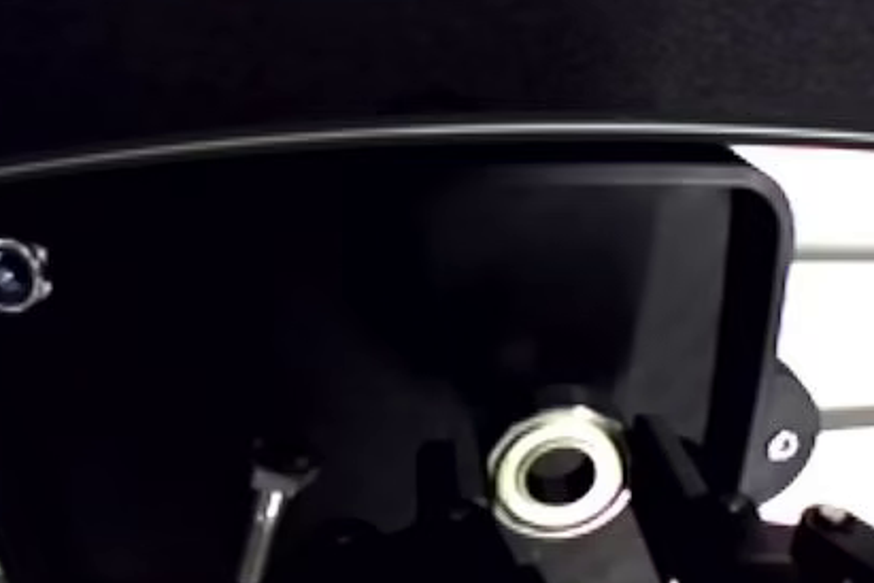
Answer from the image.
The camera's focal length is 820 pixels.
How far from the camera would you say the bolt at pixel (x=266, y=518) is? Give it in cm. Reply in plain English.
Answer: The estimated depth of the bolt at pixel (x=266, y=518) from the camera is 19.8cm.
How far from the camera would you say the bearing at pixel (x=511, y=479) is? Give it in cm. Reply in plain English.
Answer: The estimated depth of the bearing at pixel (x=511, y=479) from the camera is 17.6cm.
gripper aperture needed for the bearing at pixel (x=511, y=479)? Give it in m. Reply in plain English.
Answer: Width-wise, the bearing at pixel (x=511, y=479) comes in at 0.029m.
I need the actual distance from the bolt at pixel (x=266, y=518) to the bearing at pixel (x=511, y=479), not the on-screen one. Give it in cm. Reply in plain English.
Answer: The segment joining the bolt at pixel (x=266, y=518) and the bearing at pixel (x=511, y=479) has a length of 6.3cm.
